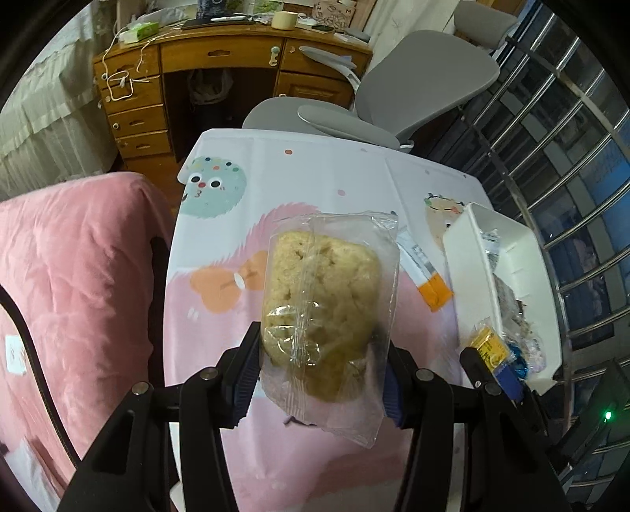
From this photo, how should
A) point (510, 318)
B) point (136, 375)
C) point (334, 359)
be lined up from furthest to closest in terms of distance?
1. point (136, 375)
2. point (510, 318)
3. point (334, 359)

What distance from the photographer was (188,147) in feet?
3.817

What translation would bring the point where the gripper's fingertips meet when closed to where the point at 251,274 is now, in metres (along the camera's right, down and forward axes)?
(-0.073, -0.027, 0.148)

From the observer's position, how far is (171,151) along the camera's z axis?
39.28 inches

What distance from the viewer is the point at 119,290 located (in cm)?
38.3

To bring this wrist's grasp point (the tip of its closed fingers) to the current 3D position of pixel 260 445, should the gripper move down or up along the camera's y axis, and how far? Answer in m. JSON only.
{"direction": "down", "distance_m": 0.156}

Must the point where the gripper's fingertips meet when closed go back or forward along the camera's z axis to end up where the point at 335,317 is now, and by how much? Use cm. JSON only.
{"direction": "back", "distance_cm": 3.1}

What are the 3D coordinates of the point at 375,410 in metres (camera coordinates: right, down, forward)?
(0.029, 0.067, 0.097)

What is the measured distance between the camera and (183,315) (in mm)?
241

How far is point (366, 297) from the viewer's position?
103 millimetres

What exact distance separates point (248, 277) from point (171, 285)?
9.6 centimetres

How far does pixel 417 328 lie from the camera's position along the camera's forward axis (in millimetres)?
301

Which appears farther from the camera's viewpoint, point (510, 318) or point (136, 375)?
point (136, 375)

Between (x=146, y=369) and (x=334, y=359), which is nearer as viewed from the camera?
(x=334, y=359)

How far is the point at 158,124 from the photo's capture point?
2.692ft

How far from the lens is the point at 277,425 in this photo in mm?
218

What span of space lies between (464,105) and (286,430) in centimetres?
101.7

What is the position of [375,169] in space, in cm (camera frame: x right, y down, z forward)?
(11.3, -17.7, 40.7)

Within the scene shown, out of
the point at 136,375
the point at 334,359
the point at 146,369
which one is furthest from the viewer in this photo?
the point at 146,369

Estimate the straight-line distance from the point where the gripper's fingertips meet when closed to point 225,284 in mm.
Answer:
170

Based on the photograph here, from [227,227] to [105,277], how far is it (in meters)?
0.314

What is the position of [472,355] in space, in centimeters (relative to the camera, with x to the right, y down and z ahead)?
(13.2, 7.3, 16.1)

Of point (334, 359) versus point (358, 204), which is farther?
point (358, 204)

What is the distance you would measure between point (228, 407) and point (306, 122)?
0.462 metres

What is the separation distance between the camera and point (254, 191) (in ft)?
1.067

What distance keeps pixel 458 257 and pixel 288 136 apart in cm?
35.2

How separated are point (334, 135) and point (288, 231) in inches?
15.46
